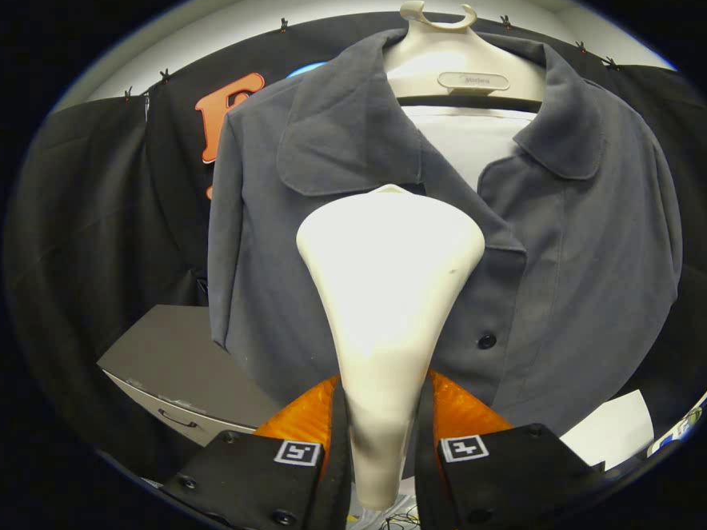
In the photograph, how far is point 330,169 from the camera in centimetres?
14.8

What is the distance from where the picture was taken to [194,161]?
0.755 metres

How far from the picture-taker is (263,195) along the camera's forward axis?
0.539ft

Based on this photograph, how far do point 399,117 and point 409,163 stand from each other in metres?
0.035

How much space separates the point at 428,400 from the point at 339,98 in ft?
0.663

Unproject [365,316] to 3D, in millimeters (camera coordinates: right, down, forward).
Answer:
(5, 28, 117)

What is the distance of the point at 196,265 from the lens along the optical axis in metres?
0.968

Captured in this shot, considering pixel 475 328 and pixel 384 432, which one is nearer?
pixel 384 432

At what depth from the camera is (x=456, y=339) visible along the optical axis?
6.33 inches

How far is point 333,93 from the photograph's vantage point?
0.131m

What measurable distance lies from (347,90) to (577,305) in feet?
0.807

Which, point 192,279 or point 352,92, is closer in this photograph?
point 352,92

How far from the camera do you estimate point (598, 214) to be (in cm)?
12.0

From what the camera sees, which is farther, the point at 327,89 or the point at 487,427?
the point at 327,89

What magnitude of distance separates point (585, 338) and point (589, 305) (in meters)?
0.037

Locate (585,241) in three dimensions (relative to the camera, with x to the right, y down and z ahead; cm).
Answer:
(16.9, -2.0, 13.0)

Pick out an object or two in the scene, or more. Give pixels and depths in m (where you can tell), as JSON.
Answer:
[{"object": "shirt", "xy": [567, 273], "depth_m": 0.139}, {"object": "steamer", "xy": [387, 289]}]

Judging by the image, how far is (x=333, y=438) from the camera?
0.077 metres
